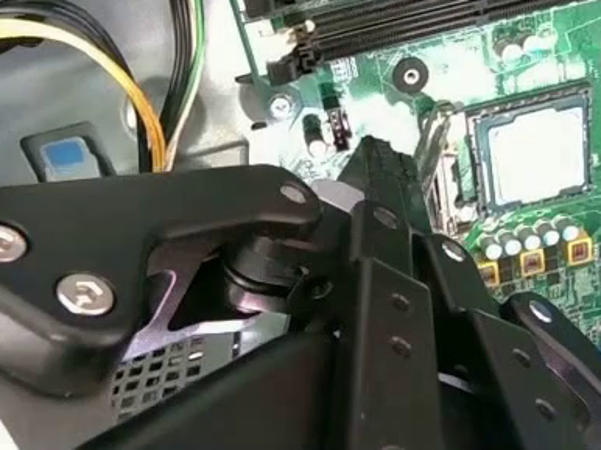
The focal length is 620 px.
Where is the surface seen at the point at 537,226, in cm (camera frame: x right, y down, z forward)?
(9.0, 0.1, 22.9)

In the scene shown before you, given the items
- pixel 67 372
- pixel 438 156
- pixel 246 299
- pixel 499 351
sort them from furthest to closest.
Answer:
pixel 438 156, pixel 246 299, pixel 499 351, pixel 67 372

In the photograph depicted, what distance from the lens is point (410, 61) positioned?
7.76 inches

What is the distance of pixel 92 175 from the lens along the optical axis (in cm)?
22.2

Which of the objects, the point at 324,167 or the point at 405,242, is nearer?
the point at 405,242

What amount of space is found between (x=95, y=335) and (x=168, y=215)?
0.027m

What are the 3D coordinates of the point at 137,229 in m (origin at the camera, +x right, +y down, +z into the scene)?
(-0.023, 0.001, 0.088)

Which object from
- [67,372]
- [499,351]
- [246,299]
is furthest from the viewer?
[246,299]

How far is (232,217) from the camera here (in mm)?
100

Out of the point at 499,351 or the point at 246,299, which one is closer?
the point at 499,351

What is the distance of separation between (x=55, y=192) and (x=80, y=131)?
5.41 inches

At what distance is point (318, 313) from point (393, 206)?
0.037 m

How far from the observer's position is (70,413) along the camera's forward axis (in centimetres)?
7.2

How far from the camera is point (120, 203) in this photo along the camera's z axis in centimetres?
9.1

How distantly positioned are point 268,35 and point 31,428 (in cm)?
13.5

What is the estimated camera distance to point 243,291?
114 millimetres

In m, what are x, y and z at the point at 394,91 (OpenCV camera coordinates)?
(0.031, -0.044, 0.203)

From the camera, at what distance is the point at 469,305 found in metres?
0.108

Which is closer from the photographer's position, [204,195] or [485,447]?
[485,447]

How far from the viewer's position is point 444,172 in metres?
0.211

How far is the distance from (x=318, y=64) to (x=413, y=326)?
122 millimetres

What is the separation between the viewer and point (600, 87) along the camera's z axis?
20.5 cm

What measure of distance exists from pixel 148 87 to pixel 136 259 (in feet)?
0.456
